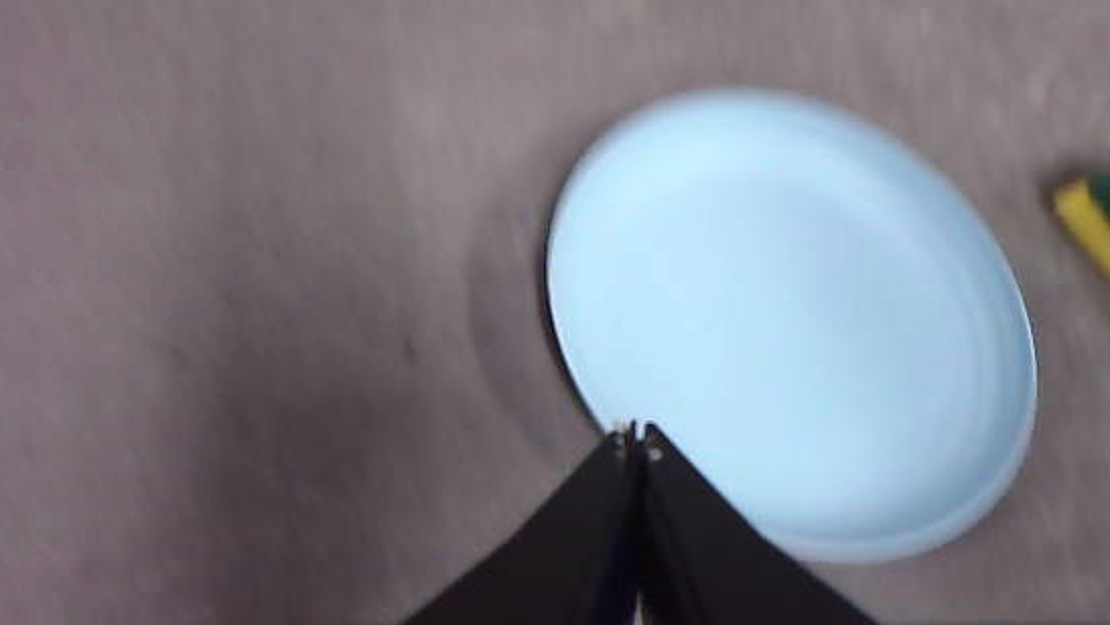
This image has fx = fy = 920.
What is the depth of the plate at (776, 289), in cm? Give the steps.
True size ~ 20.6 cm
Edges: (576, 168), (1019, 463)
Size in the image = sqrt((1019 - 576)**2 + (463 - 168)**2) = 532 px
Depth = focal length * true size / size in the image = 920 * 20.6 / 532 = 35.6 cm
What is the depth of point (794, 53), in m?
0.468
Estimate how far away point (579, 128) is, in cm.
40.7
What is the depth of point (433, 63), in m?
0.404
